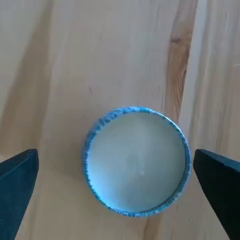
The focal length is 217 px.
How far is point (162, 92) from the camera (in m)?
0.152
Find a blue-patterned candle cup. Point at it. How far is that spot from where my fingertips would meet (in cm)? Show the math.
Where the fingertips would meet: pixel (121, 157), depth ≈ 10.9 cm
Blue-patterned candle cup: pixel (136, 162), depth ≈ 12.0 cm
Ahead = object depth - fingertip depth = 12.0 - 10.9 = 1.1 cm
Right of the fingertips ≈ 1.0 cm
Down from the fingertips ≈ 0.5 cm
Distance = √(ahead² + right² + down²) = √(1.1² + 1.0² + 0.5²) = 1.6 cm
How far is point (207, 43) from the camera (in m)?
0.154
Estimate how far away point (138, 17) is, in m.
0.152
